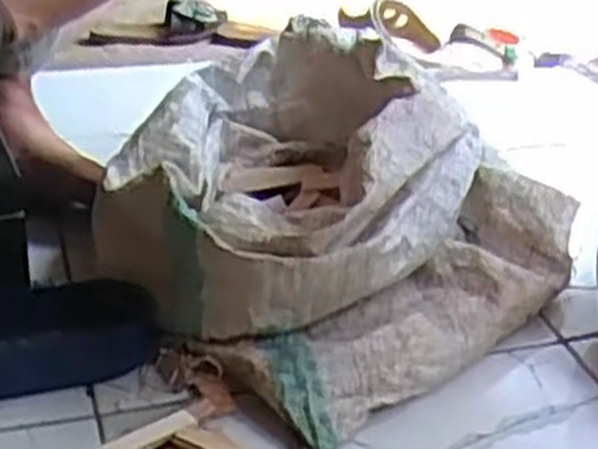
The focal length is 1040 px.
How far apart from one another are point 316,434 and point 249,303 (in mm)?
110

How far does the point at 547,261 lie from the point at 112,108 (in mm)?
712

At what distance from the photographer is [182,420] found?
761 mm

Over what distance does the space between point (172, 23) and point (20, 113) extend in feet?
2.723

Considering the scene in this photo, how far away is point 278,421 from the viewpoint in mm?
780

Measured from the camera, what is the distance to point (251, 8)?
210.2 cm

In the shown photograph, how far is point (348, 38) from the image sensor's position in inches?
43.10

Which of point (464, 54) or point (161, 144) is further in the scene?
point (464, 54)

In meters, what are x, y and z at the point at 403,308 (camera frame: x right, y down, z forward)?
(0.089, 0.071, 0.876)

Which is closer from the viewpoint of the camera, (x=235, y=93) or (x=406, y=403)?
(x=406, y=403)

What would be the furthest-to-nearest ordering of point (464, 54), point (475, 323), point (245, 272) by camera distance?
point (464, 54) > point (475, 323) > point (245, 272)

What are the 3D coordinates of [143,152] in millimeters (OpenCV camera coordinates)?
(-137, -63, 926)

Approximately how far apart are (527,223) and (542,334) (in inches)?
4.48

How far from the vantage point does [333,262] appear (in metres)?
0.774

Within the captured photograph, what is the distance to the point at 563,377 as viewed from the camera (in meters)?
0.855

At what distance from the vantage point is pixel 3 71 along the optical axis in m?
1.066

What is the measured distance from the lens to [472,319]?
845 mm

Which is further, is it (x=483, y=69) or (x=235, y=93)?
(x=483, y=69)

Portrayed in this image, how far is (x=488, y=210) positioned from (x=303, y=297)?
252 millimetres

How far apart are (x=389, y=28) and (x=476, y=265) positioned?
0.965 metres

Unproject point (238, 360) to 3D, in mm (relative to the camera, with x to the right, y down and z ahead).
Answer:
(-46, 105, 800)

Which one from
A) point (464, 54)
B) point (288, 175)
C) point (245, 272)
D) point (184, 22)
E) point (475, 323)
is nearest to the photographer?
point (245, 272)

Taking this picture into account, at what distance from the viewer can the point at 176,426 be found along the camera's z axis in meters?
0.754
